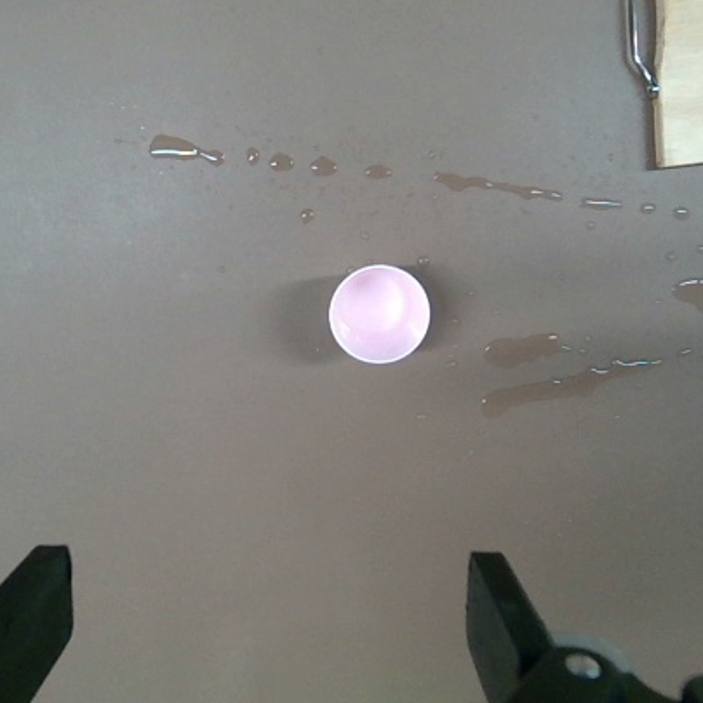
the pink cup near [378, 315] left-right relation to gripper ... Right.
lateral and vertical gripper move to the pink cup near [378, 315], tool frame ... 0.07 meters right and 0.04 meters up.
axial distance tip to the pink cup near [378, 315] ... 0.43 meters.
